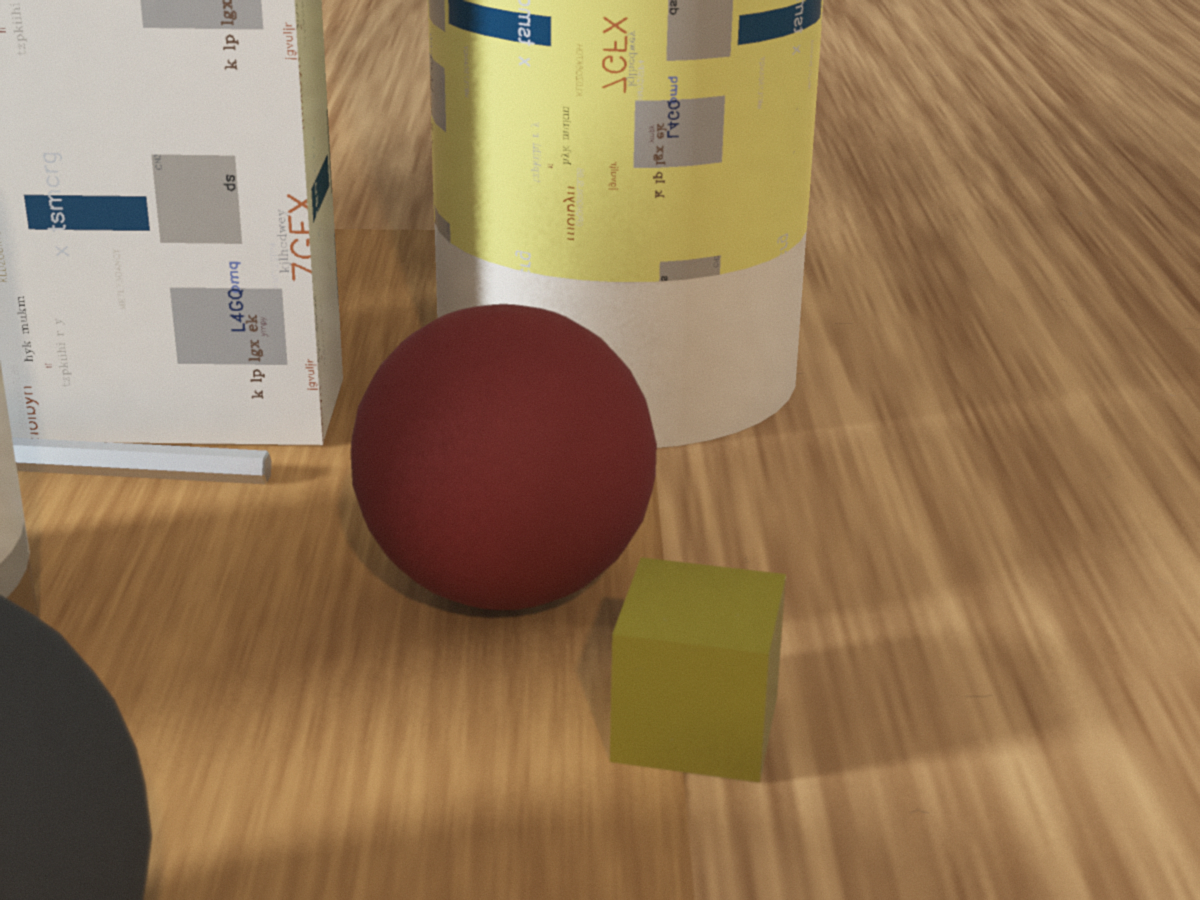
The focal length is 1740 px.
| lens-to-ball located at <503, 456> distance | 296 mm |
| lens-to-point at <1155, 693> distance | 309 mm |
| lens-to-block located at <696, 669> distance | 276 mm |
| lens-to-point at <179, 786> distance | 281 mm |
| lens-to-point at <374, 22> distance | 759 mm |
